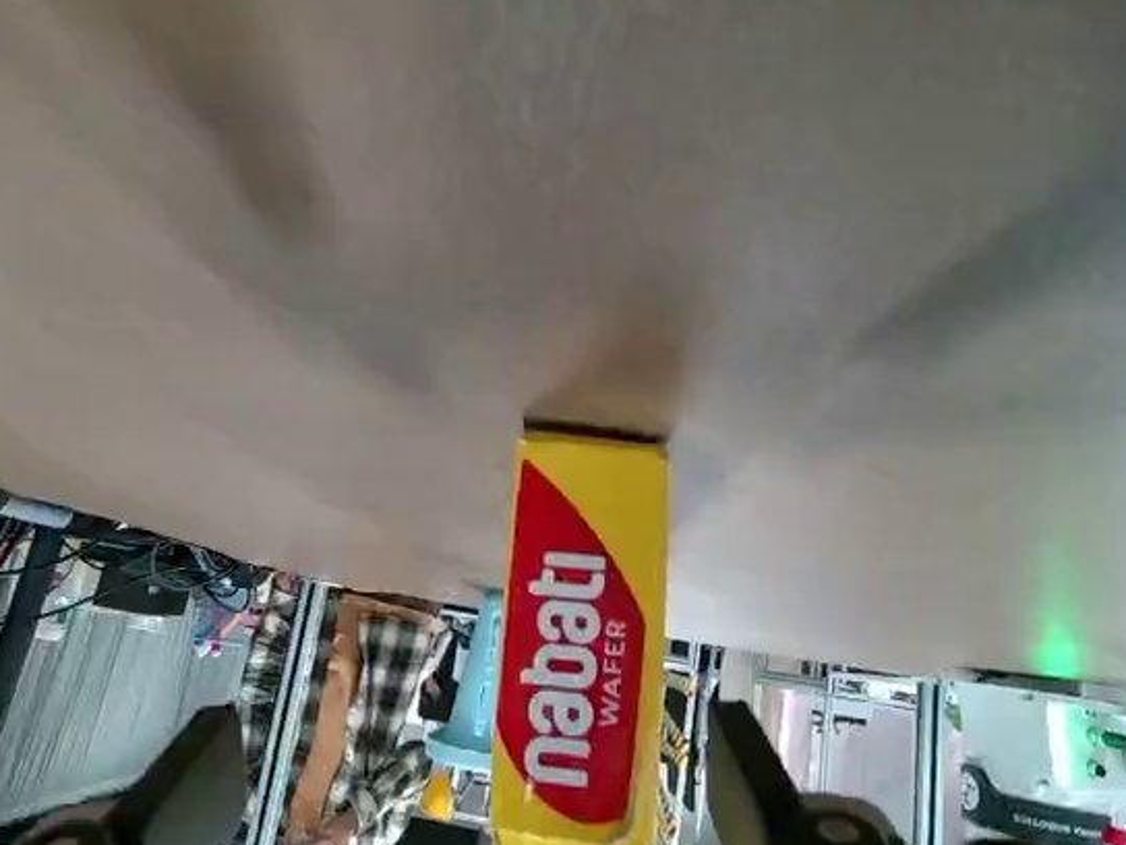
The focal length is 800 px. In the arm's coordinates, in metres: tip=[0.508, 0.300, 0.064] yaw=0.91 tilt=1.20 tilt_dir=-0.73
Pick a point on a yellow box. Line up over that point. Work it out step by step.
Yellow box: at (576, 746)
Where the gripper would land: (541, 391)
Gap right in the image ≈ 0.020 m
Gap up in the image ≈ -0.012 m
Image right, in the arm's axes = (cos(yaw), sin(yaw)) = (cos(0.91), sin(0.91)) = (0.614, 0.790)
Image up, in the arm's axes = (-sin(yaw), cos(yaw)) = (-0.790, 0.614)
Move = gap right × image right + gap up × image up = 0.020 × (0.614, 0.790) + (-0.012) × (-0.790, 0.614) = (0.022, 0.008) m
New position = tip + move = (0.508, 0.300) + (0.022, 0.008) = (0.530, 0.308) m
Length of the move = √(0.022² + 0.008²) = 0.023 m
Lined up before moving (within 0.02 m)? 0.023 ≥ 0.02, so no
